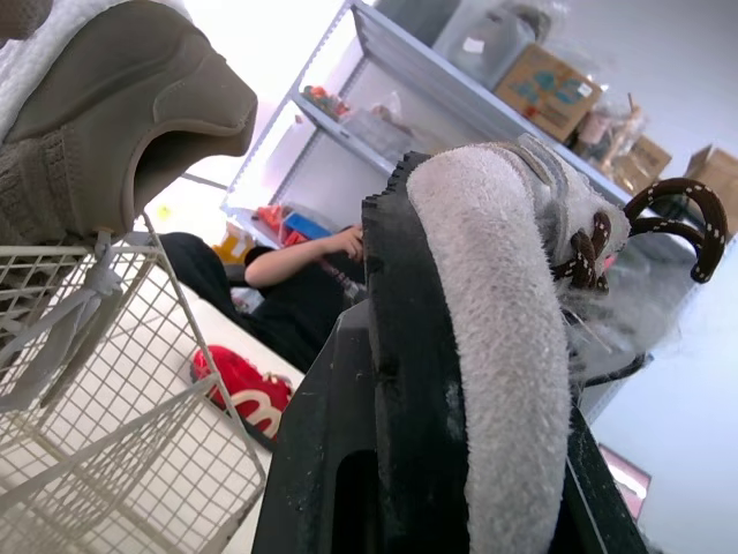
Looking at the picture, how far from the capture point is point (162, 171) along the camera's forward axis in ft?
0.689

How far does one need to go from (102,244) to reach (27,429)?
19.1 centimetres

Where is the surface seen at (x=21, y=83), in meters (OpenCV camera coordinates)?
(-0.136, -0.075, 0.174)

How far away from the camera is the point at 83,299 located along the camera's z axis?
19.9 centimetres

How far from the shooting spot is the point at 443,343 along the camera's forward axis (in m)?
0.060

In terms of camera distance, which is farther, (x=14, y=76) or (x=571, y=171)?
(x=14, y=76)

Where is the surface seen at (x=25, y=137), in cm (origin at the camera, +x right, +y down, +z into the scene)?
(-13.6, -5.5, 17.6)

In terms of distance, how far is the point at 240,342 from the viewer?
0.668 metres

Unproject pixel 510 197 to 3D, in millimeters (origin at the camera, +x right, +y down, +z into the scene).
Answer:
(20, -11, 65)

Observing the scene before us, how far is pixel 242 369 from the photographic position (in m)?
0.504

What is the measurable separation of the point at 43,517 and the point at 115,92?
0.844ft

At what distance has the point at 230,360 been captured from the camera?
0.508 m

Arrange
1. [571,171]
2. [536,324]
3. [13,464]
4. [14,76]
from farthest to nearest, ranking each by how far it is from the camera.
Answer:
[13,464]
[14,76]
[571,171]
[536,324]

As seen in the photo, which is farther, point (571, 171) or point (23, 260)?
point (23, 260)

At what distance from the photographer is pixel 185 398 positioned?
25.6cm

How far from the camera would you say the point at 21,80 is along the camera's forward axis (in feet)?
0.569

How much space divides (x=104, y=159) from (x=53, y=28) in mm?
54

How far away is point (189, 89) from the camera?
0.192m

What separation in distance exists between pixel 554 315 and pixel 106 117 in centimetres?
18.6

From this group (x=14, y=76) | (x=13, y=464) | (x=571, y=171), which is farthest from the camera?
(x=13, y=464)

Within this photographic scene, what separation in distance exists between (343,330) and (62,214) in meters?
0.168

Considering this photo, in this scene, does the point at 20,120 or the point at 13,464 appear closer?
the point at 20,120
